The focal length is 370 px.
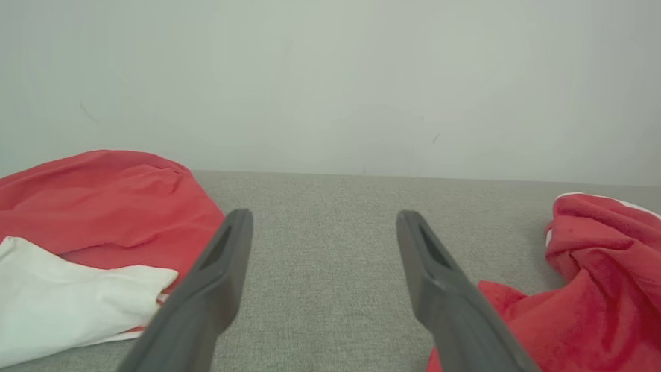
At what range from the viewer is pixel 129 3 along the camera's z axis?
520 millimetres

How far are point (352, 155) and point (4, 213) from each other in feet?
1.64

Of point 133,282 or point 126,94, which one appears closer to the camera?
point 133,282

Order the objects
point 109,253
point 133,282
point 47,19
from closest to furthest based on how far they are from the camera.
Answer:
point 133,282
point 109,253
point 47,19

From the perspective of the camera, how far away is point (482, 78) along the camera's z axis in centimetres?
62.9

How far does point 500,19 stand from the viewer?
0.59m

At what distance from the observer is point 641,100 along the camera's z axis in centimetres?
68.1

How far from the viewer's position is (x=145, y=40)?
0.54 m

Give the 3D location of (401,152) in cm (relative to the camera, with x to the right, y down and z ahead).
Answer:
(12.8, -5.9, 66.6)

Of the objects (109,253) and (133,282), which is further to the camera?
(109,253)

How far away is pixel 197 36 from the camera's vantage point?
1.799ft

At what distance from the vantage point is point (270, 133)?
0.62 metres

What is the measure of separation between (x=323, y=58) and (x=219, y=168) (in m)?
0.26

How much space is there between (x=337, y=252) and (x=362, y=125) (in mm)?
371

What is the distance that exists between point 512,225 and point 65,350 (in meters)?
0.40

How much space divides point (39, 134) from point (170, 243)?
0.49 metres

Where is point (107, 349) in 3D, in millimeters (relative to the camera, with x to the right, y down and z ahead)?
(-137, 101, 208)

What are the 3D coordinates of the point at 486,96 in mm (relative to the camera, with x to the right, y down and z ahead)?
(269, -153, 643)

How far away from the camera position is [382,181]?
0.46 meters

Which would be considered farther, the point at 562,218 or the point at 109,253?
the point at 562,218

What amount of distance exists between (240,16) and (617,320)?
562mm

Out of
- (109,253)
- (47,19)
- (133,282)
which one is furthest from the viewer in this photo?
(47,19)

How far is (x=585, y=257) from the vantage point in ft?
0.89
